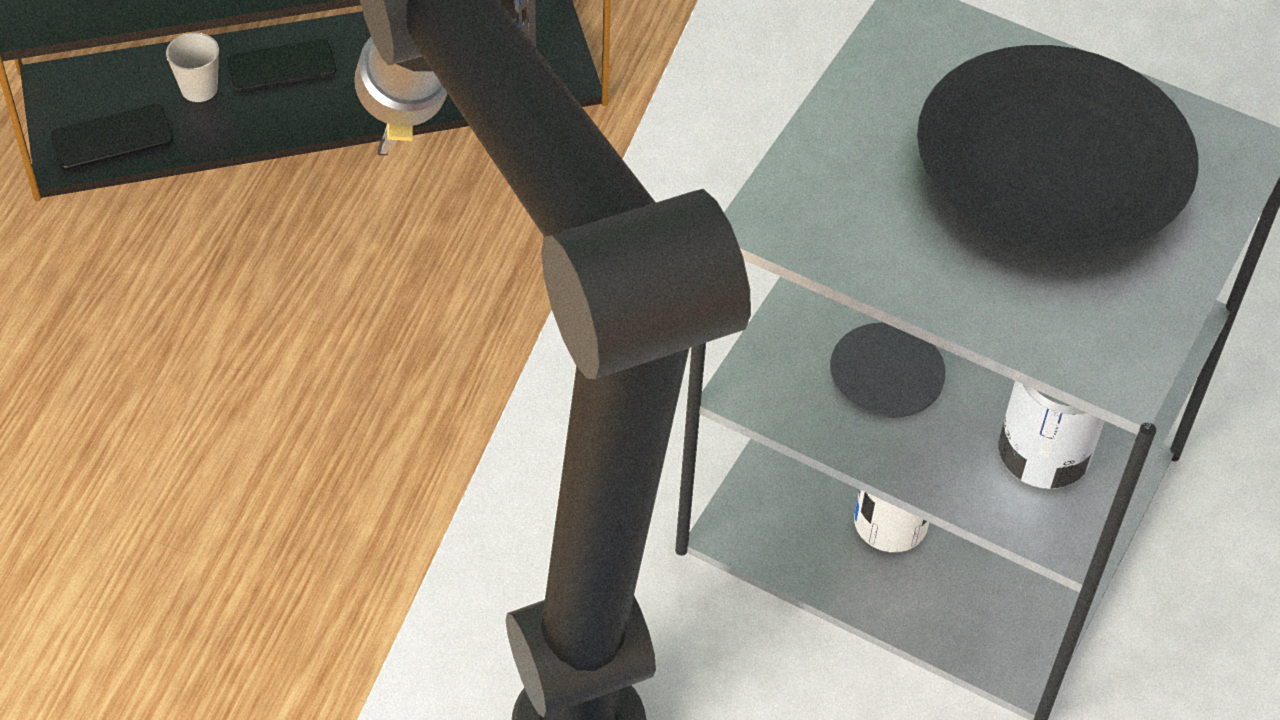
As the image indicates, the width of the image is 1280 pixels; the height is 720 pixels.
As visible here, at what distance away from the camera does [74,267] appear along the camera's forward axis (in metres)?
3.013

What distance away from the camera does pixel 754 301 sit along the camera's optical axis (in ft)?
7.037

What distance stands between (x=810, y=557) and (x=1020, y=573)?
185 millimetres

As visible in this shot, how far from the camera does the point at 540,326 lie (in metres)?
2.976

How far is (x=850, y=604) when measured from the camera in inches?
76.03

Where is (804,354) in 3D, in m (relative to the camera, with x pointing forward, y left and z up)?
(1.827, -0.136, 0.005)

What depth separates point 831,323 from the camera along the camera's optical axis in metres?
1.847

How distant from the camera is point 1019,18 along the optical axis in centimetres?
239.0

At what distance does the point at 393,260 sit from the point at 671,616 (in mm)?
1219

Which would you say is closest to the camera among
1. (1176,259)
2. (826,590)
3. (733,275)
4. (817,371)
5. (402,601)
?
(733,275)

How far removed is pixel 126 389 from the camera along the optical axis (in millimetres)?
2893

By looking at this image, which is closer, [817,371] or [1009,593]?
[817,371]

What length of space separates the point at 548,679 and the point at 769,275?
0.614 m

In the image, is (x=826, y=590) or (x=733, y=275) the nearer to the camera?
(x=733, y=275)

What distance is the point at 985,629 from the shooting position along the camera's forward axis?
192.0 centimetres

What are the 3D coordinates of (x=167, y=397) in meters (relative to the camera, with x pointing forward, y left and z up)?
(2.887, 0.615, -0.049)

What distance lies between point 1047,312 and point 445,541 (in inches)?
24.88
